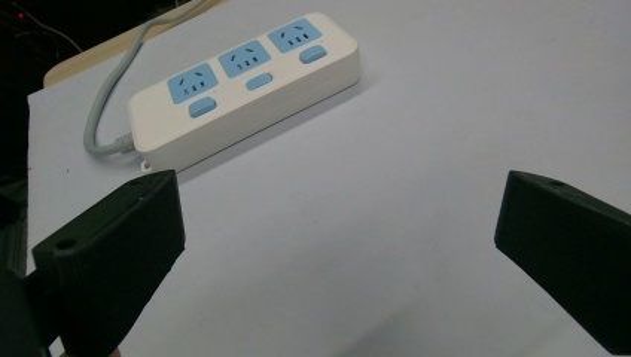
If the white power strip @ column 198, row 112 were slid straight up to the top edge of the photo, would it still be in the right half?
no

If the gripper were directly over the blue button @ column 311, row 54 but should be over the white power strip @ column 198, row 112, which way should it shift to correct the error, left or right?
left

In a NumPy image array indexed as img[row, col] with row 0 at the top, is the row index of the blue button @ column 311, row 54 smaller than that of the white power strip @ column 198, row 112?
yes

